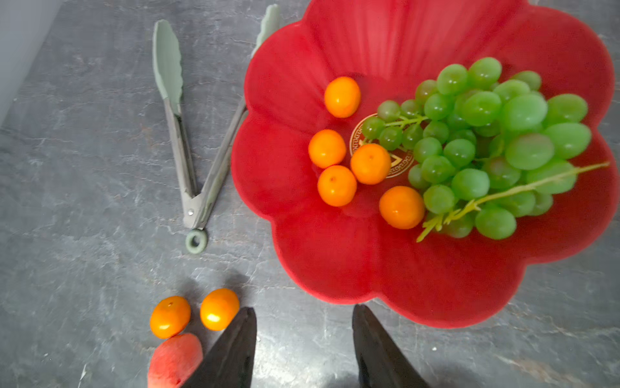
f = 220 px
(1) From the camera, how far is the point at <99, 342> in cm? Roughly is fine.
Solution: Approximately 24 centimetres.
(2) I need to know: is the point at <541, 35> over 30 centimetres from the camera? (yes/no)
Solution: No
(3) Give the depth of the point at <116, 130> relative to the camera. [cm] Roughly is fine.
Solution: Around 28 centimetres.
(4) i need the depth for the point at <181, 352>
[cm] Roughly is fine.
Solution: About 19 centimetres from the camera.
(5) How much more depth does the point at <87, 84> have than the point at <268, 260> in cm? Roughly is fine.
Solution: About 9 centimetres.
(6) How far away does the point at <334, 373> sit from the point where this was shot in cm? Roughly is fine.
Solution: Around 19 centimetres.
